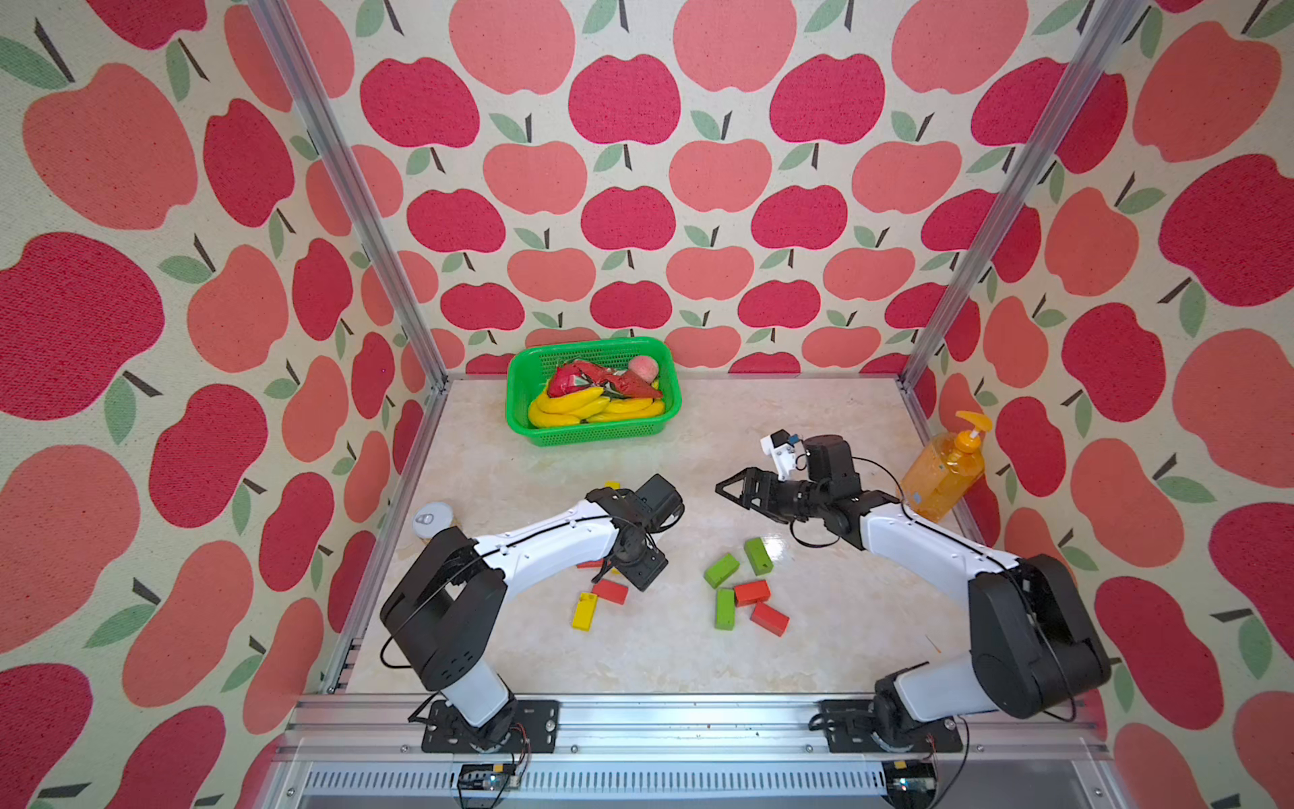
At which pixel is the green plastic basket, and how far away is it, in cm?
(529, 367), 115.2 cm
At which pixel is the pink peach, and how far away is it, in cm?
(647, 367), 116.0 cm
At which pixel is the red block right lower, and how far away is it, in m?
(767, 618), 0.846 m
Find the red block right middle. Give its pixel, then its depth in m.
(757, 590), 0.879 m
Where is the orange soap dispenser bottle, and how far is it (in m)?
(939, 477), 0.873 m
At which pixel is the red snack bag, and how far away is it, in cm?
(574, 376), 110.9 cm
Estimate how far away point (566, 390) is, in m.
1.110
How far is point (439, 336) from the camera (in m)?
1.181
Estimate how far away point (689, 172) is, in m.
0.909
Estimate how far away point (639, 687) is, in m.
0.796
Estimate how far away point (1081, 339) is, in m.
0.772
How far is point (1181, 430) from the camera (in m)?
0.623
